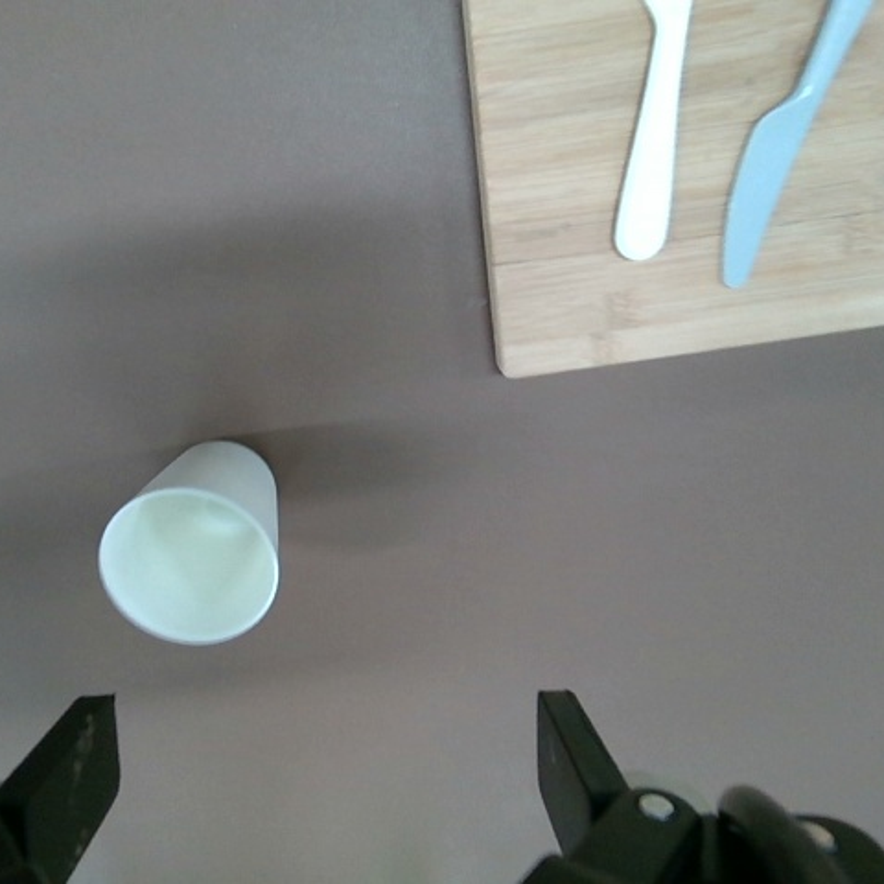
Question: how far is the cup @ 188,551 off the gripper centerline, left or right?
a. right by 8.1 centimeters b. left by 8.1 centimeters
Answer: b. left by 8.1 centimeters

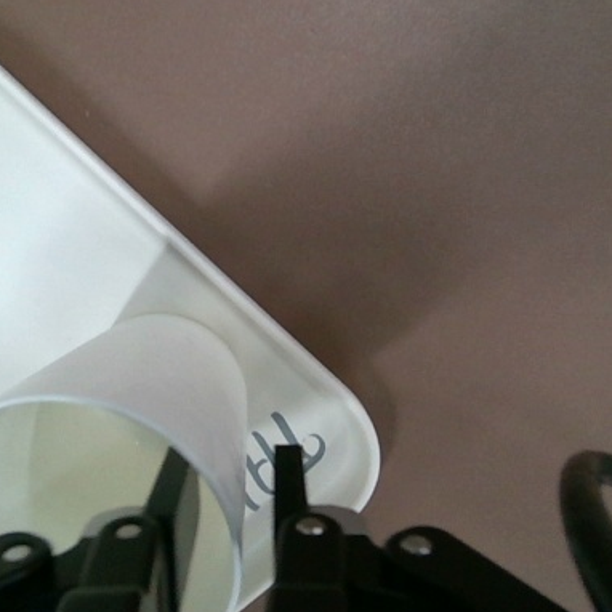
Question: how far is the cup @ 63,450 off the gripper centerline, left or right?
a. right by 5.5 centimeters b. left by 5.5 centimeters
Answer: b. left by 5.5 centimeters

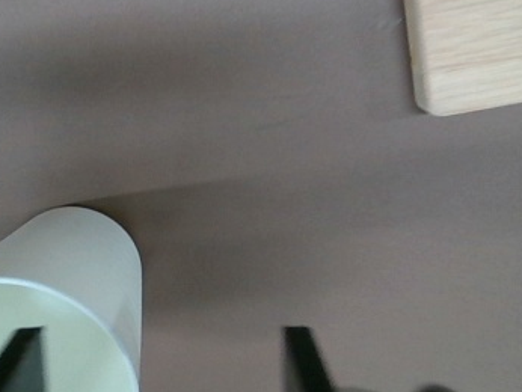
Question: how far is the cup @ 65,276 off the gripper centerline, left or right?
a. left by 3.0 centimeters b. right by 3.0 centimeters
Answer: a. left by 3.0 centimeters

